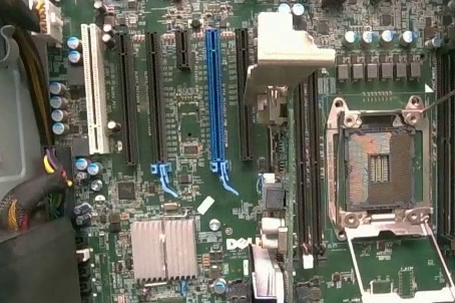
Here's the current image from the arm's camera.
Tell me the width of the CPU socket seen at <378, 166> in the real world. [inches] 3.0 in
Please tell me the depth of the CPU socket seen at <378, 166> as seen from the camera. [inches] 11.3 in
